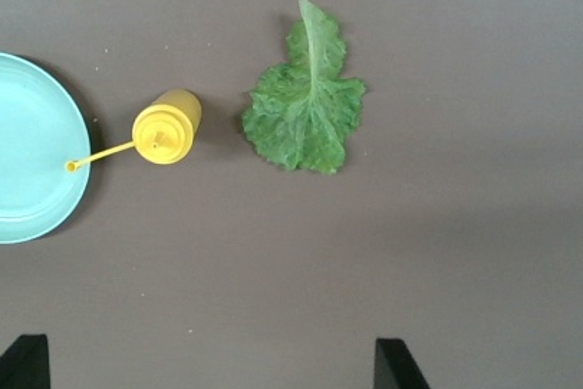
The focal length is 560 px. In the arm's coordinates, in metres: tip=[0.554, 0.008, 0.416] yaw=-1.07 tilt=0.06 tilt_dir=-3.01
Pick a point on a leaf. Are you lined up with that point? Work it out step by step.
Leaf: pixel (302, 114)
Going straight down, the gripper lands at: (248, 136)
Gap right in the picture ≈ 0.053 m
Gap up in the picture ≈ 0.024 m
Picture right, in the arm's axes = (cos(yaw), sin(yaw)) = (cos(-1.07), sin(-1.07)) = (0.480, -0.877)
Picture up, in the arm's axes = (-sin(yaw), cos(yaw)) = (0.877, 0.480)
Move = gap right × picture right + gap up × picture up = 0.053 × (0.480, -0.877) + 0.024 × (0.877, 0.480) = (0.046, -0.035) m
New position = tip + move = (0.554, 0.008) + (0.046, -0.035) = (0.600, -0.027) m
Length of the move = √(0.046² + (-0.035)²) = 0.058 m
Lined up (within 0.02 m)? 0.058 ≥ 0.02, so no
